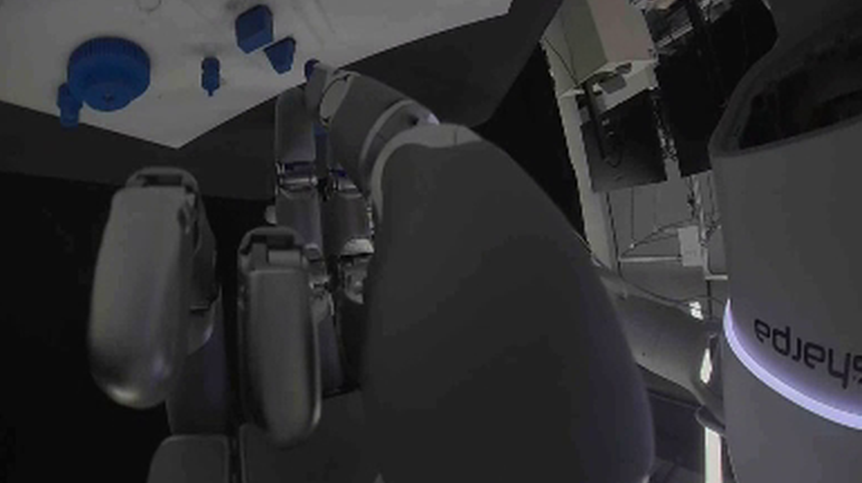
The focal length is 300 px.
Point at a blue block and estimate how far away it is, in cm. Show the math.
Location: (256, 23)
Endpoints: (254, 7), (254, 50)
Span in the image = 50 - 7 = 43 px
Physical span ~ 2.2 cm
Distance from the camera = focal length * physical span / span in the image = 300 * 2.2 / 43 = 15.3 cm
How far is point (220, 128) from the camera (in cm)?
30.0
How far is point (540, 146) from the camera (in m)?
1.364
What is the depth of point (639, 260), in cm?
294.0
